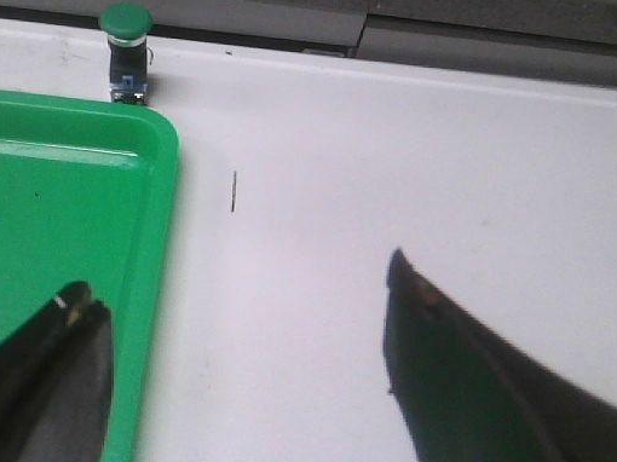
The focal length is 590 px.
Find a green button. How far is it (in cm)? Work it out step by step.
Pixel: (127, 21)
Opposite edges: (99, 20), (151, 20)
Size in the image = 151 − 99 = 52 px
Real size ≈ 3.8 cm
Depth = focal length × real size ÷ size in the image = 590 × 3.8 ÷ 52 = 43.1 cm
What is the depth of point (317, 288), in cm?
39.6
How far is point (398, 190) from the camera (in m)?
0.459
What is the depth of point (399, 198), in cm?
45.4
